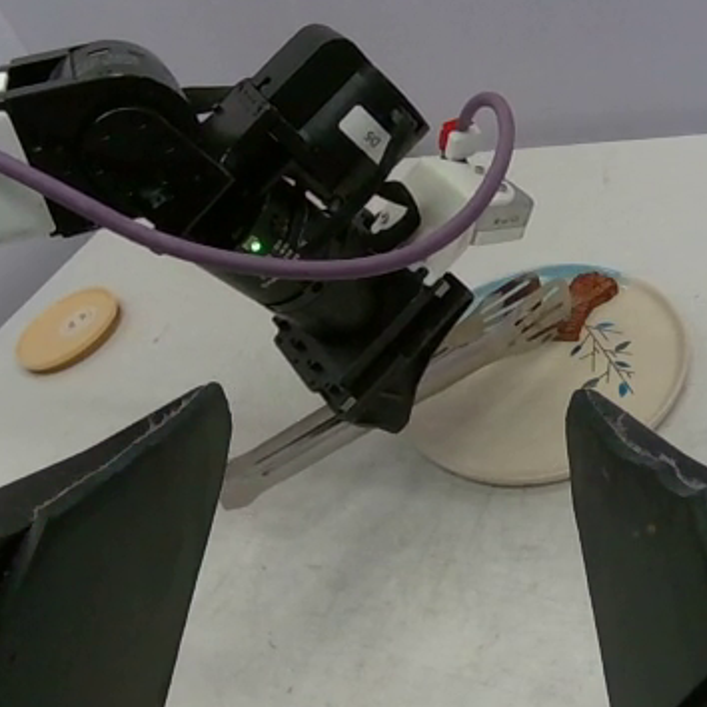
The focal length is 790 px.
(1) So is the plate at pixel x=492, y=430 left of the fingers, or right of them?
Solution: Right
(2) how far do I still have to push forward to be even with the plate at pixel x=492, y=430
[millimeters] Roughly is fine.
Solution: 194 mm
